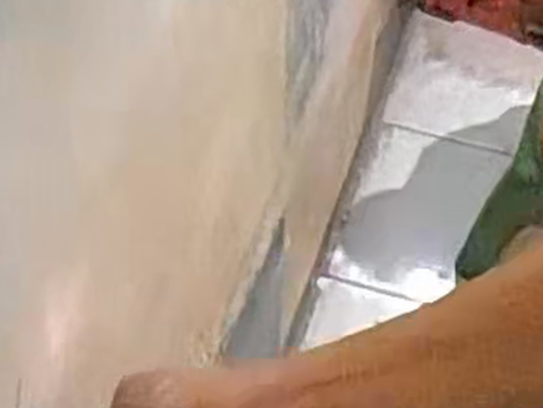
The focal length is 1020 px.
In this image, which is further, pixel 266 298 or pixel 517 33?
pixel 517 33

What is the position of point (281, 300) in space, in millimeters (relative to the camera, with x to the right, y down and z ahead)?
(13, 130, 1366)

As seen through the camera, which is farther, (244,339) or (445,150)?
(445,150)

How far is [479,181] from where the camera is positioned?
1.559 meters

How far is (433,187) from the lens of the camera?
156.0 centimetres

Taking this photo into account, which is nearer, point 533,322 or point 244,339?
point 533,322

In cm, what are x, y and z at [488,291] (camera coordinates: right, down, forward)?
(9.5, 3.8, 44.3)

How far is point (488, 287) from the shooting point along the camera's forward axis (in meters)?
0.444

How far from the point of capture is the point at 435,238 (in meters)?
1.553

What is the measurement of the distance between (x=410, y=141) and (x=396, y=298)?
0.270 meters

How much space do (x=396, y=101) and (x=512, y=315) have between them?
119.0 cm

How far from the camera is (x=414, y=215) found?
1.556m

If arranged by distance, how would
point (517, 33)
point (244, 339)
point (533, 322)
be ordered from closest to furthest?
point (533, 322), point (244, 339), point (517, 33)

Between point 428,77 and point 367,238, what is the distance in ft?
0.952

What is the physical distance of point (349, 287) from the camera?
1404 mm

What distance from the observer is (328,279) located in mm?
1392

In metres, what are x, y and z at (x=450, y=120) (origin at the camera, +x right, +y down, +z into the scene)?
(0.279, -0.130, 1.586)

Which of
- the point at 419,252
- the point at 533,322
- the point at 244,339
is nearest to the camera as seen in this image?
the point at 533,322

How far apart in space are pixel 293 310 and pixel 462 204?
1.167 feet

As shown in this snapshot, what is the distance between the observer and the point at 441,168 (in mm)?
1562

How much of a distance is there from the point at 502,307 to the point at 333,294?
962mm

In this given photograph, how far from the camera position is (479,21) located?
1709mm

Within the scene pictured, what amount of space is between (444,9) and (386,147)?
306 millimetres
